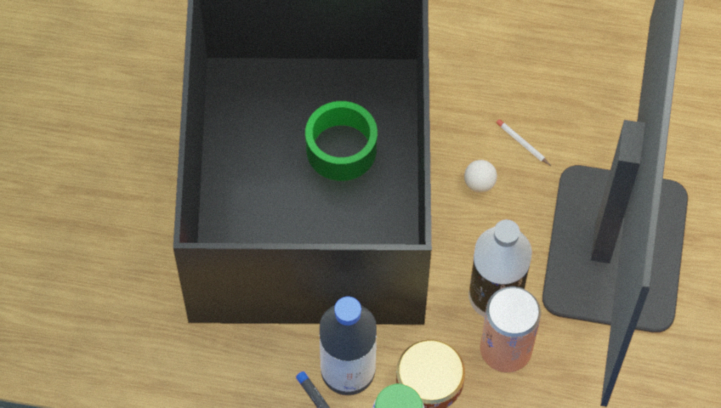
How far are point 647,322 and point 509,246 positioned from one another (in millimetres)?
248

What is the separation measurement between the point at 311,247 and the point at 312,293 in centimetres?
12.5

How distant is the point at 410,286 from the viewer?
7.098ft

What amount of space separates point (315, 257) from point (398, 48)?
44.0cm

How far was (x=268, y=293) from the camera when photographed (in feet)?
7.164

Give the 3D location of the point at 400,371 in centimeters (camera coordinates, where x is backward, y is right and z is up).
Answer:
(-220.1, 5.0, -20.6)

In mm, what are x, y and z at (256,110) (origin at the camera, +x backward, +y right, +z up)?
(-2406, -140, 125)

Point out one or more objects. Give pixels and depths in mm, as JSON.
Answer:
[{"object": "can", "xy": [510, 329], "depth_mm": 2133}]

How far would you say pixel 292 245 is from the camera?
2.073 metres

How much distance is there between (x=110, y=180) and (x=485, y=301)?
52.5cm

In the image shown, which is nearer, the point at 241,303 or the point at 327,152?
the point at 241,303

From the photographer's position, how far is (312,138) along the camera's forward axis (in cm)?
233.2

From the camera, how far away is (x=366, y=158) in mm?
2332

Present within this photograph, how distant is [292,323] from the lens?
7.431 feet

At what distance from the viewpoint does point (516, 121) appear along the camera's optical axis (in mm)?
2404

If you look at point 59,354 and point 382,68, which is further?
point 382,68

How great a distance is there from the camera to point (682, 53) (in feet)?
8.050
